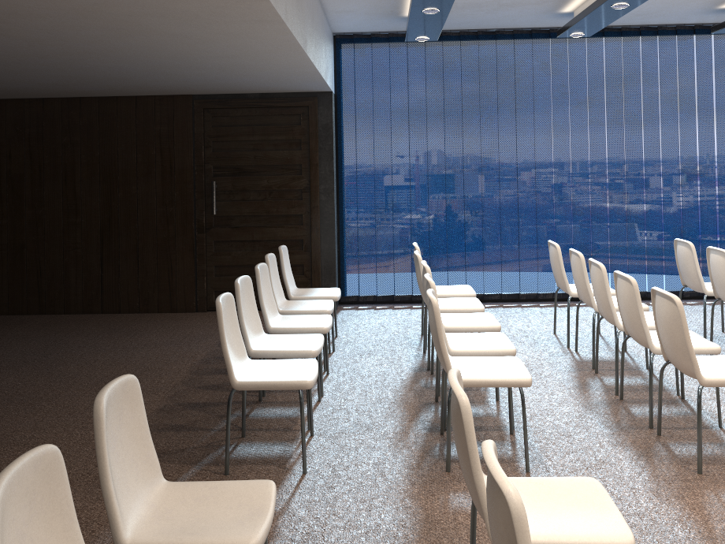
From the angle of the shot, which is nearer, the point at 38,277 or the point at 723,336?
the point at 723,336

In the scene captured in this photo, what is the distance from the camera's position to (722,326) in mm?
6597

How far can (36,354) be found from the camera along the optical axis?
634cm

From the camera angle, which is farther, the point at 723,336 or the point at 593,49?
the point at 593,49

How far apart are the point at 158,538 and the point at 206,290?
578cm

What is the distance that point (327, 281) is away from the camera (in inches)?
310

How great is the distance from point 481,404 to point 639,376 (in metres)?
1.38

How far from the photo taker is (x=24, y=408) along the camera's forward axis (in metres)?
4.96

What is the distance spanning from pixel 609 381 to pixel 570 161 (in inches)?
132

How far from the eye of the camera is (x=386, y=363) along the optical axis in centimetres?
582

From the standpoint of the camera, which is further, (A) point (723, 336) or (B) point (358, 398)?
(A) point (723, 336)

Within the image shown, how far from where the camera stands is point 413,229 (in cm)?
797

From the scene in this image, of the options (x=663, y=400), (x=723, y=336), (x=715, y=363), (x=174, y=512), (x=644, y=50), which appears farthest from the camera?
(x=644, y=50)

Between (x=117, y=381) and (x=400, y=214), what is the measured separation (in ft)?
18.9

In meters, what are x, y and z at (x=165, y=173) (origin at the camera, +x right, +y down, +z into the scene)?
(-2.23, -1.11, 7.73)

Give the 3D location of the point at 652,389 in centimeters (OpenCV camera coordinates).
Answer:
(175, 70, 434)

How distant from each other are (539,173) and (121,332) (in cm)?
481

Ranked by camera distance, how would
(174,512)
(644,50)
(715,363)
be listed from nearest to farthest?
(174,512)
(715,363)
(644,50)

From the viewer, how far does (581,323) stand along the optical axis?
7.06 meters

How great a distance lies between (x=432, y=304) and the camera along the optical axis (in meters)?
3.81

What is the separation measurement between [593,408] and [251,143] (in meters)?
4.69

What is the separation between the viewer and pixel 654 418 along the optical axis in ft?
14.8

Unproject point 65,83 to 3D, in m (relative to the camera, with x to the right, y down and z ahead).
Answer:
(-2.84, -1.79, 6.40)
